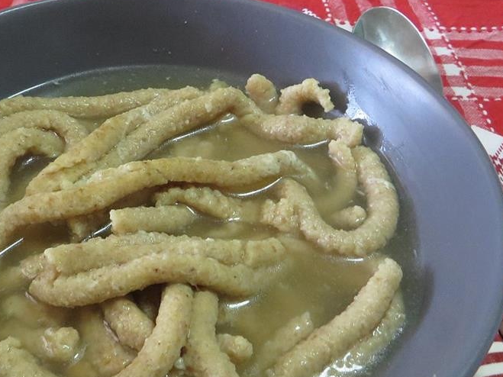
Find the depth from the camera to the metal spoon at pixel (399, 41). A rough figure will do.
That's 13 in.

